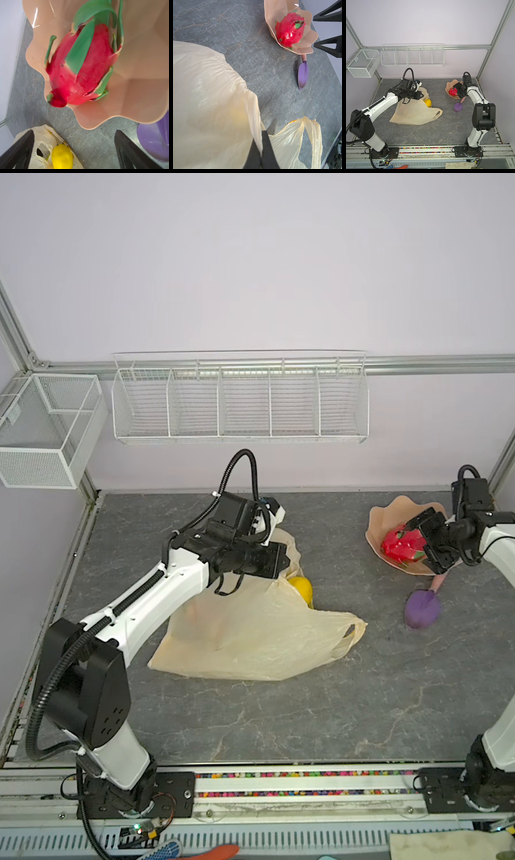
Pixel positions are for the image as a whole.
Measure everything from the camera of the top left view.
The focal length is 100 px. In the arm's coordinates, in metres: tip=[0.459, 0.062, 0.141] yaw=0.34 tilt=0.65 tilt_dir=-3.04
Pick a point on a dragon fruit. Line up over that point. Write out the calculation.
Dragon fruit: at (80, 70)
Going straight down, the gripper lands at: (103, 99)
Offset right in the picture ≈ -0.014 m
Offset up in the picture ≈ 0.054 m
Picture right, in the arm's axes = (cos(yaw), sin(yaw)) = (cos(0.34), sin(0.34)) = (0.943, 0.333)
Picture up, in the arm's axes = (-sin(yaw), cos(yaw)) = (-0.333, 0.943)
Move = offset right × picture right + offset up × picture up = -0.014 × (0.943, 0.333) + 0.054 × (-0.333, 0.943) = (-0.031, 0.046) m
Target = tip + move = (0.459, 0.062) + (-0.031, 0.046) = (0.428, 0.108) m
Distance to move = √((-0.031)² + 0.046²) = 0.055 m
Already lined up (within 0.02 m)? 0.055 ≥ 0.02, so no
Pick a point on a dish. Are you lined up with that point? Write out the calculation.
Dish: at (142, 73)
Going straight down, the gripper lands at: (103, 99)
Offset right in the picture ≈ 0.045 m
Offset up in the picture ≈ 0.048 m
Picture right, in the arm's axes = (cos(yaw), sin(yaw)) = (cos(0.34), sin(0.34)) = (0.943, 0.333)
Picture up, in the arm's axes = (-sin(yaw), cos(yaw)) = (-0.333, 0.943)
Move = offset right × picture right + offset up × picture up = 0.045 × (0.943, 0.333) + 0.048 × (-0.333, 0.943) = (0.026, 0.060) m
Target = tip + move = (0.459, 0.062) + (0.026, 0.060) = (0.485, 0.122) m
Distance to move = √(0.026² + 0.060²) = 0.065 m
Lined up (within 0.02 m)? 0.065 ≥ 0.02, so no
